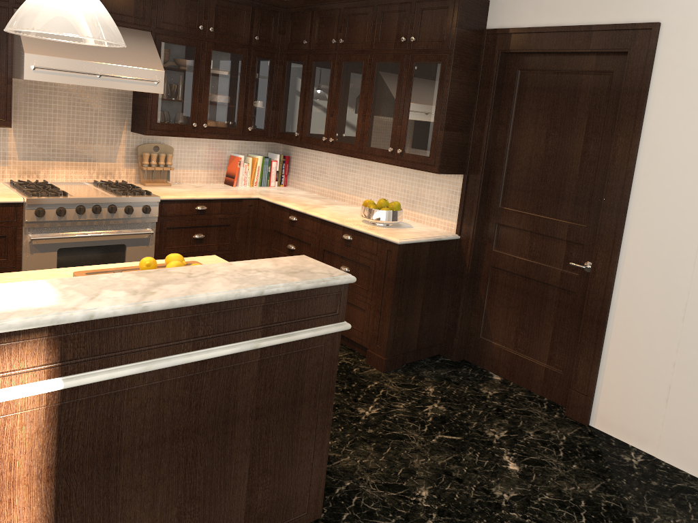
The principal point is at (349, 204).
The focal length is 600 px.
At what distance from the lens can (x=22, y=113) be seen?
4393 millimetres

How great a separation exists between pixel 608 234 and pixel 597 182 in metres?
0.33

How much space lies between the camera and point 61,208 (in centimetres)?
404

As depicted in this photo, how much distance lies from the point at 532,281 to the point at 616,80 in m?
1.36

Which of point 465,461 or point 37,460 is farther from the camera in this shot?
point 465,461

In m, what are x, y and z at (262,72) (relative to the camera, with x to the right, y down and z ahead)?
(-0.76, -1.16, 5.30)

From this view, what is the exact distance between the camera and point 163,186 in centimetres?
501

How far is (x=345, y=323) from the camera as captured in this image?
226 centimetres

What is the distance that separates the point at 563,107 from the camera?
3766 millimetres

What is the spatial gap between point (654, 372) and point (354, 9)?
3.21 meters

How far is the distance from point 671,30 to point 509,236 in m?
1.58

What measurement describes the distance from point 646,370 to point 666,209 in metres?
0.90

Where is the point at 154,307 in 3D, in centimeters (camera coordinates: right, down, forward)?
(-56, 30, 173)

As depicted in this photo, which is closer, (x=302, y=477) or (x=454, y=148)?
(x=302, y=477)

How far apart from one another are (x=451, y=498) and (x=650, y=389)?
4.46ft

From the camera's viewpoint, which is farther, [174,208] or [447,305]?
[174,208]

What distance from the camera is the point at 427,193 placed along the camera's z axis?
4504 millimetres

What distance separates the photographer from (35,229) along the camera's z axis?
13.2 ft

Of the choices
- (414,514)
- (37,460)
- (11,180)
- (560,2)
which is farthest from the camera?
(11,180)

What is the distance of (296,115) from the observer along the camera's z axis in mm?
5235

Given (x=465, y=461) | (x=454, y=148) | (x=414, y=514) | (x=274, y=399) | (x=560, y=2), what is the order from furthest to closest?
(x=454, y=148) > (x=560, y=2) > (x=465, y=461) > (x=414, y=514) > (x=274, y=399)

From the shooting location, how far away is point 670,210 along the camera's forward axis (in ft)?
10.5

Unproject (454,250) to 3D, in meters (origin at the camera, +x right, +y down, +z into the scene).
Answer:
(0.75, 0.33, 4.29)
